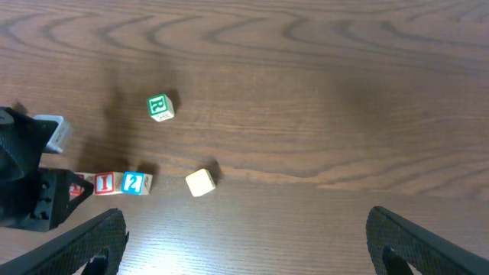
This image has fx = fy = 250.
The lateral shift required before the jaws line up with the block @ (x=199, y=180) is 61 millimeters left.
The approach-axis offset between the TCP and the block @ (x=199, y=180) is 219 millimeters.
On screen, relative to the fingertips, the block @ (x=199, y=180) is higher.
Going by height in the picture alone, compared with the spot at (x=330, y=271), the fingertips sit higher.
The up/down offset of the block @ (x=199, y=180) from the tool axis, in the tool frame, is 130 millimeters down.
